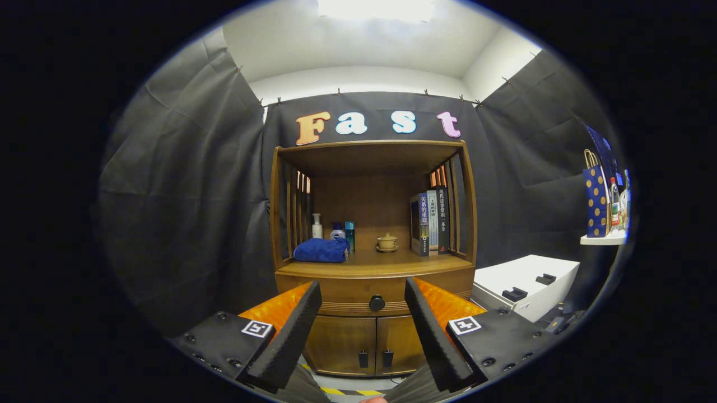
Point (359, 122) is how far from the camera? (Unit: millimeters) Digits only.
1427

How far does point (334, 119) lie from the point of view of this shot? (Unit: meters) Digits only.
1.452

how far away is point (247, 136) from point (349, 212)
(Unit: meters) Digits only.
1.206

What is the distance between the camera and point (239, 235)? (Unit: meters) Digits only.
1.046

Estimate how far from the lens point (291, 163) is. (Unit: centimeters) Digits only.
62.9

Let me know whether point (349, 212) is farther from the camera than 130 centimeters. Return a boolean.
False

